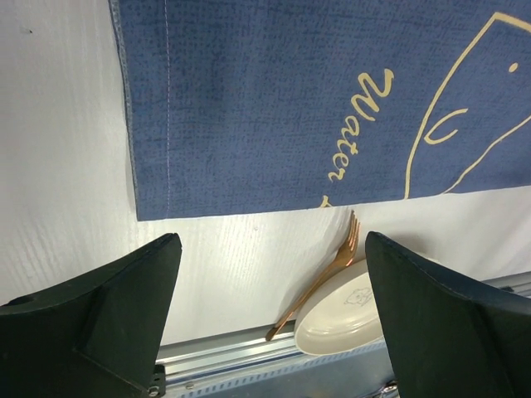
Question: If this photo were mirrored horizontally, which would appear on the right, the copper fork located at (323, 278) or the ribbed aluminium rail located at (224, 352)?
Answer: The ribbed aluminium rail

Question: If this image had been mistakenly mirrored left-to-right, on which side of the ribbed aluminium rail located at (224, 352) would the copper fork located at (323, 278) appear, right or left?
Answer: Left

